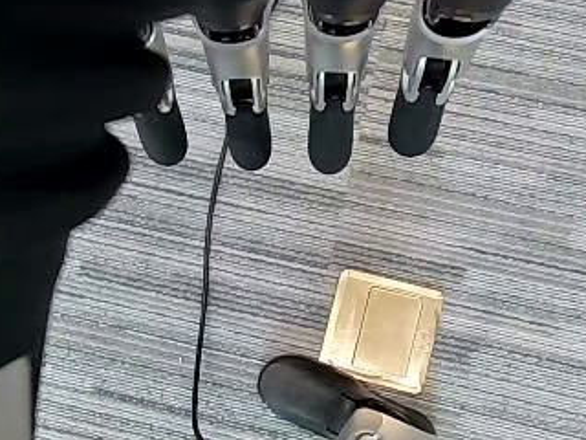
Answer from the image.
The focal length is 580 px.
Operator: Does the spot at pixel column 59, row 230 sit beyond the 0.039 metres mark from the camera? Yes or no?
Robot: Yes
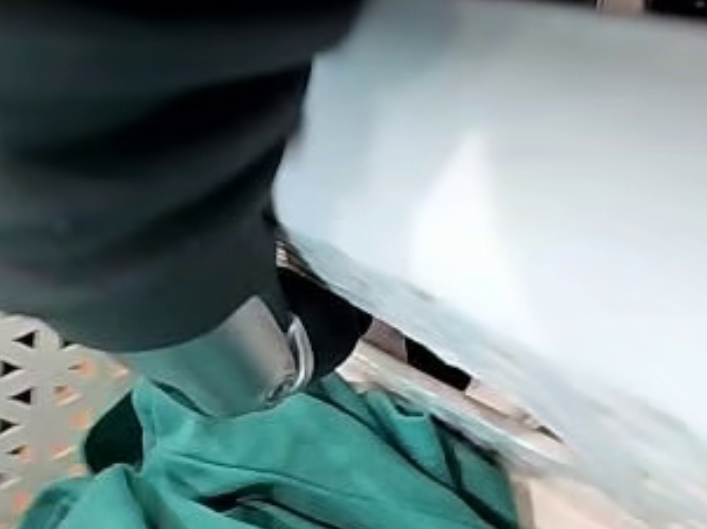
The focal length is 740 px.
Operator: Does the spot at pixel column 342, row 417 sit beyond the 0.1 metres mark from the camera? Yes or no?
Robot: Yes
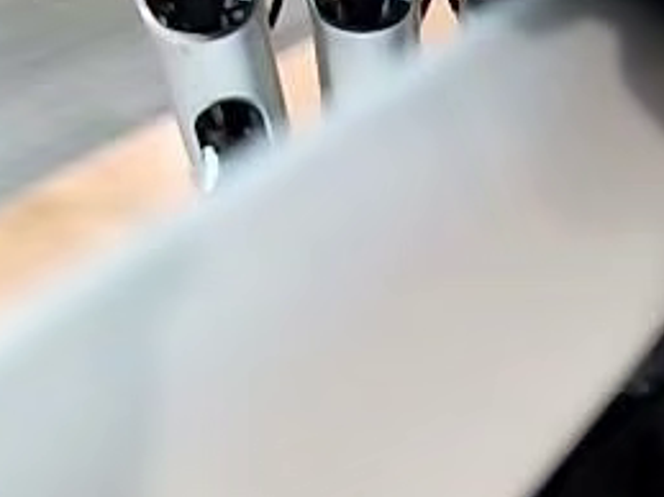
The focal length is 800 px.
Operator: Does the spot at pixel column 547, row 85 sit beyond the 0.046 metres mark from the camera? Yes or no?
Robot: Yes
